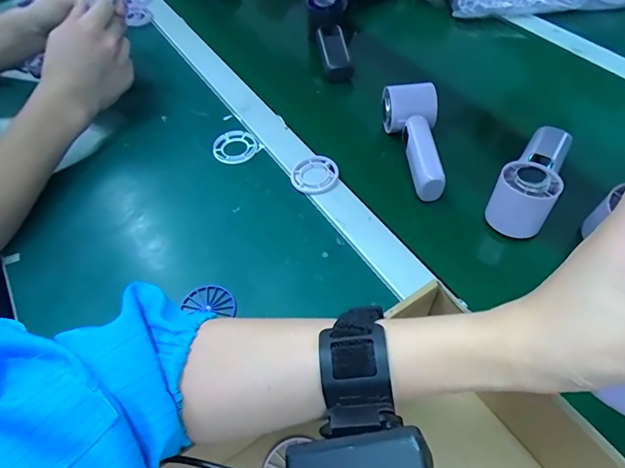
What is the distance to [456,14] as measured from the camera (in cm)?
68.1

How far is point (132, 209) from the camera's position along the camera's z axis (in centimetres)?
46.4

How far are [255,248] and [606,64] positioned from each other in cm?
56.3

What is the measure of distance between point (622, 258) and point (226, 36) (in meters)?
0.80

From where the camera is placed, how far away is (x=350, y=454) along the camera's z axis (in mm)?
210

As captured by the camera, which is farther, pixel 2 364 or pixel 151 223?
pixel 151 223

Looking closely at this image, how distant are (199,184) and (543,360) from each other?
1.283 ft

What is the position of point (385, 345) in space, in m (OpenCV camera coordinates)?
(0.038, 0.057, 0.223)

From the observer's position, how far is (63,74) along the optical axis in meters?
0.49

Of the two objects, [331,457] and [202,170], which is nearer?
[331,457]

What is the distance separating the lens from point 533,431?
307mm

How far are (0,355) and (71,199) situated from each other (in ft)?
1.04

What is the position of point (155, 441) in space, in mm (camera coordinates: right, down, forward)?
(-75, 100, 209)

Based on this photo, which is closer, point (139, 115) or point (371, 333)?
point (371, 333)

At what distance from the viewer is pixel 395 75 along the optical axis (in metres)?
0.63

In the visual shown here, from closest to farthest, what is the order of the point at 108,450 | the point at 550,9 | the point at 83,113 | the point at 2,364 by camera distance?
the point at 108,450 → the point at 2,364 → the point at 83,113 → the point at 550,9

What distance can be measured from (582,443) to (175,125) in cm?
52.7

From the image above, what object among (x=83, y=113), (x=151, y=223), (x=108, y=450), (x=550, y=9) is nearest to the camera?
(x=108, y=450)

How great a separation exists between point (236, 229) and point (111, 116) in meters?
0.25

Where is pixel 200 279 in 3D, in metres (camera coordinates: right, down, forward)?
(-0.107, 0.043, 0.414)

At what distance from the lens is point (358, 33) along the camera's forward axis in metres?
0.76

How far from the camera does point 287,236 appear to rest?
1.442 ft

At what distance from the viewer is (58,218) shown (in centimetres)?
46.8
